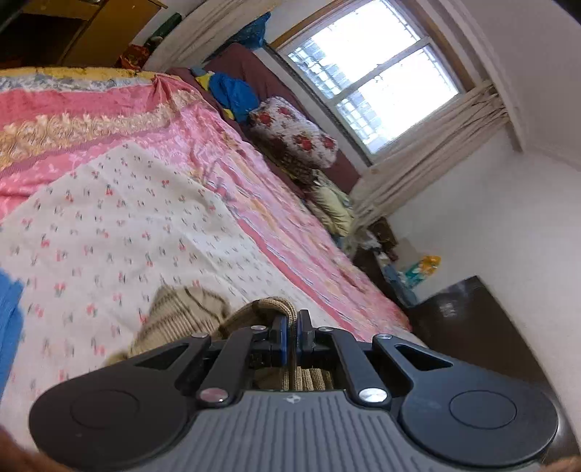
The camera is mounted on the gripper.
distance between the surface at (x=422, y=289) and the dark cabinet at pixel (x=472, y=327) ... 2.1 ft
the surface at (x=355, y=237) vs the dark cabinet at pixel (x=472, y=327) farther ... The surface at (x=355, y=237)
the cherry-print bed sheet at pixel (x=109, y=225)/the surface at (x=422, y=289) closer to camera ... The cherry-print bed sheet at pixel (x=109, y=225)
the cherry-print bed sheet at pixel (x=109, y=225) to the surface at (x=411, y=159) dist ... 7.6 ft
straight-line distance the surface at (x=355, y=237) to the surface at (x=312, y=204) ... 2.4 ft
dist the surface at (x=460, y=348) to the surface at (x=418, y=318) ... 1.3 ft
the surface at (x=418, y=318) distance from viewpoint ... 5.5 ft
the surface at (x=411, y=159) z-depth ... 6.9 ft
